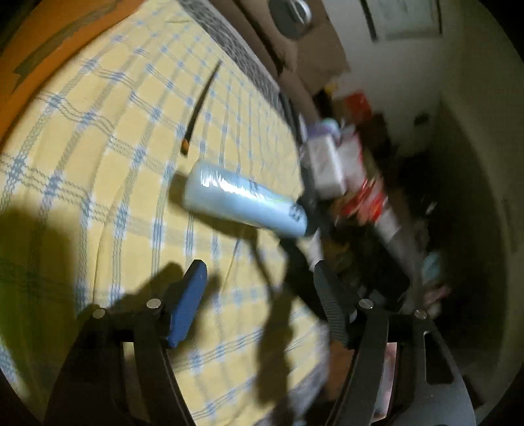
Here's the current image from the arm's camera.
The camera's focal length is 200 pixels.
Q: Grasp planning: width of the pale blue tube seen at (215,191) in m? Format: JSON
A: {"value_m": 0.03}
